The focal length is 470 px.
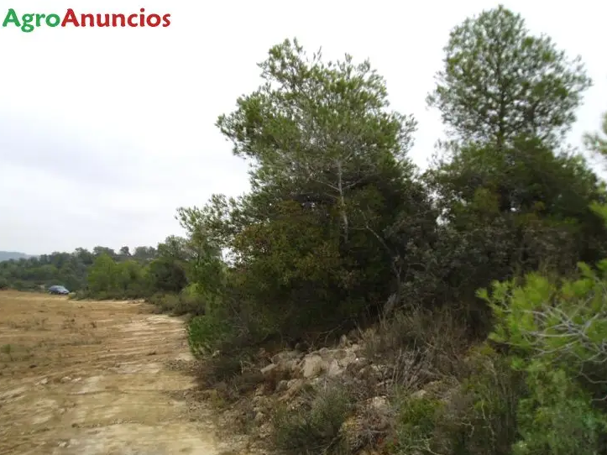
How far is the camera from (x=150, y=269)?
45230 millimetres

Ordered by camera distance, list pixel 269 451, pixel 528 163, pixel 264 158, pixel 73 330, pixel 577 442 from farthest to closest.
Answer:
pixel 73 330
pixel 264 158
pixel 528 163
pixel 269 451
pixel 577 442

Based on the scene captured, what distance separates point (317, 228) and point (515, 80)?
6.19 metres

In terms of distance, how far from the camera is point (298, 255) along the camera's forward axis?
31.5 feet

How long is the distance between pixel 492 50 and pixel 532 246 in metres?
5.86

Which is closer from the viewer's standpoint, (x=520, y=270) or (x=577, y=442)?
(x=577, y=442)

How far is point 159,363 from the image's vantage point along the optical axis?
12.6m

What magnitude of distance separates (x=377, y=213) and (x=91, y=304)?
117ft

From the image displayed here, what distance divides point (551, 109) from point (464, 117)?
77.6 inches

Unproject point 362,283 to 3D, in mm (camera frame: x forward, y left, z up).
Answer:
(10045, -1245, -1185)

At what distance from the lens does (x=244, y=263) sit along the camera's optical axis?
10423 mm

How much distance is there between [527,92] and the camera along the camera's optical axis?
37.6 ft

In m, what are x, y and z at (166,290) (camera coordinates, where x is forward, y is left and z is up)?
(41.11, 11.94, -5.53)

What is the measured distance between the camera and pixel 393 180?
10.9 metres

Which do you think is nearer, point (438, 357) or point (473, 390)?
point (473, 390)

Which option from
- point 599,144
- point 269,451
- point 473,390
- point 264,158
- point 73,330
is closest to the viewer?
point 473,390

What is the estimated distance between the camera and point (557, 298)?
14.0 ft

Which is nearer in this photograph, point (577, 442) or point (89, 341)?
point (577, 442)

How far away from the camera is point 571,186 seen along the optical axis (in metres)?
9.19

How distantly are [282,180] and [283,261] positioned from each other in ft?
7.84

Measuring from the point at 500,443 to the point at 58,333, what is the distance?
18731 mm

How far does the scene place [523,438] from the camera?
3841 mm

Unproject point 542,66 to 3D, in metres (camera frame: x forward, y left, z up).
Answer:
(11.38, -5.75, 3.87)
